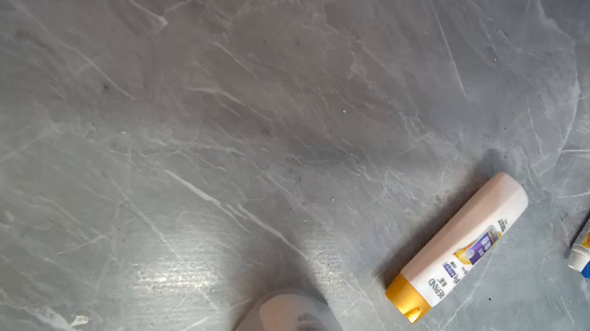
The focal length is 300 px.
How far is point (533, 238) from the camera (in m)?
0.27
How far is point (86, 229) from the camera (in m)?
0.15
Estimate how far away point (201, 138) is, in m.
0.16
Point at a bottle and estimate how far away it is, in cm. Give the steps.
Position in the image: (438, 269)
Endpoints: (398, 309), (519, 184)
Size in the image = sqrt((519 - 398)^2 + (309 - 184)^2) = 174 px
True size: about 11.7 cm
Depth = focal length * true size / size in the image = 300 * 11.7 / 174 = 20.2 cm
